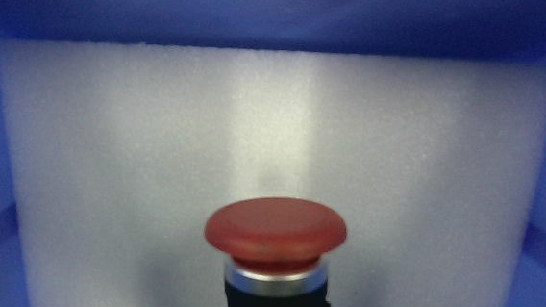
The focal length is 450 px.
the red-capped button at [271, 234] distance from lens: 4.9 in
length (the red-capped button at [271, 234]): 1.7 in
